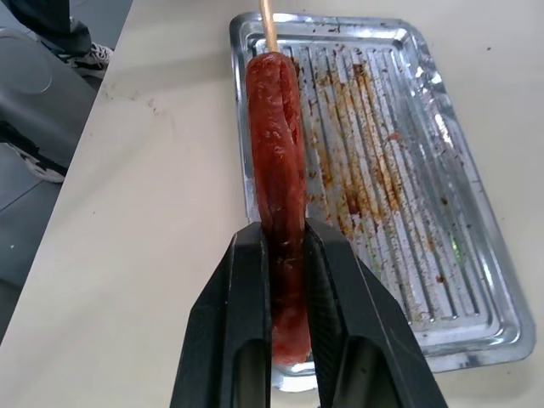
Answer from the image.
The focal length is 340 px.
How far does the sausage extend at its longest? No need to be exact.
9 centimetres

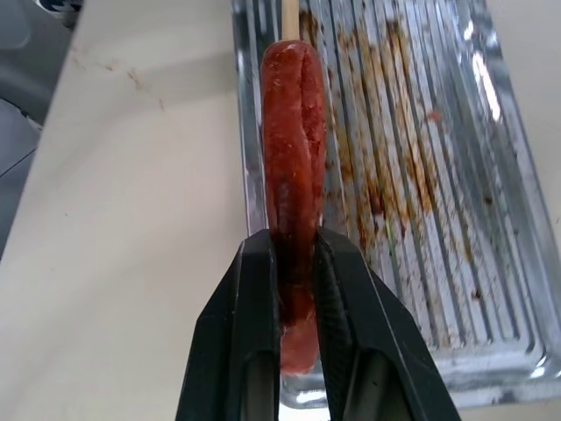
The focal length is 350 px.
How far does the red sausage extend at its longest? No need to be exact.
9 centimetres

